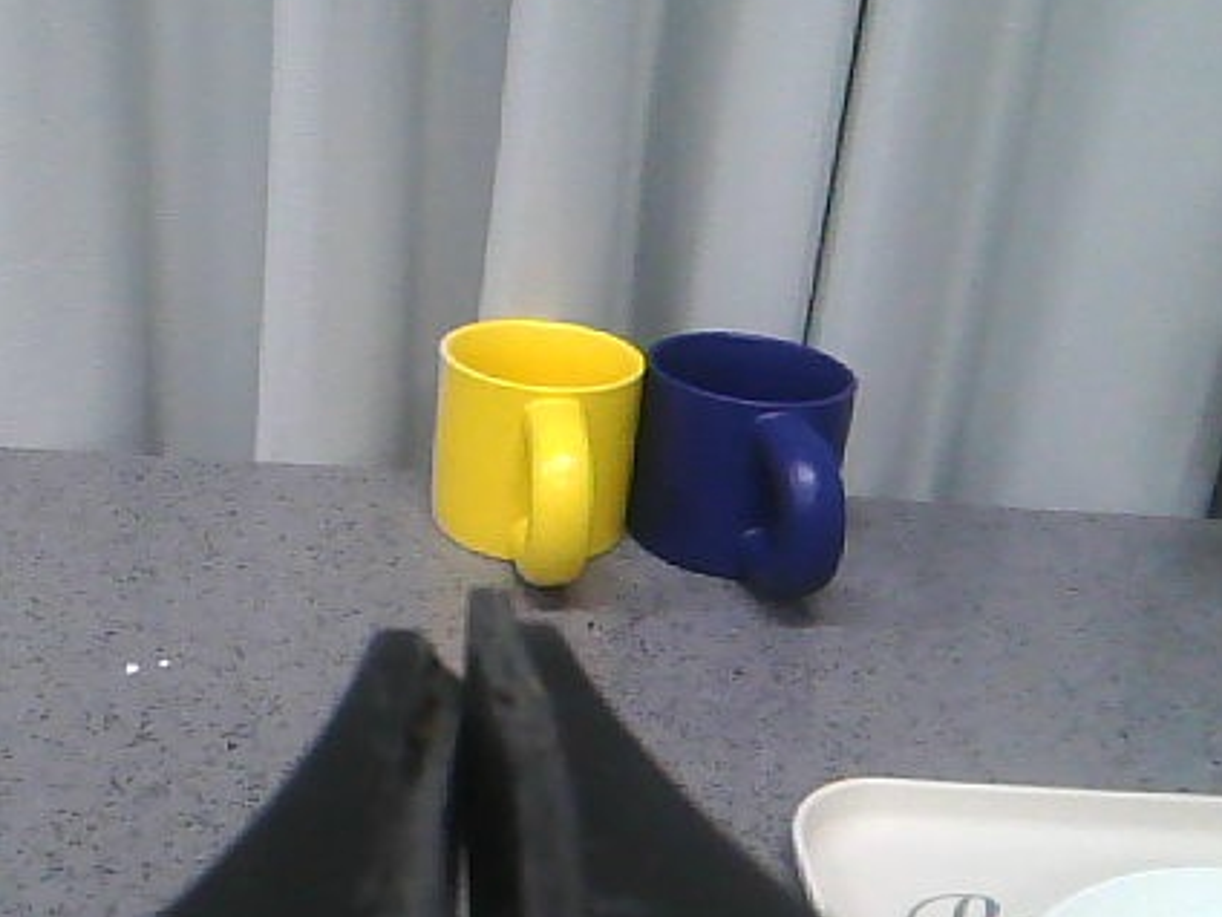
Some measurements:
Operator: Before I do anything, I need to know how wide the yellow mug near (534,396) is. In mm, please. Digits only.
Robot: 83
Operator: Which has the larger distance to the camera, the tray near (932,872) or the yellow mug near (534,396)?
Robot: yellow mug
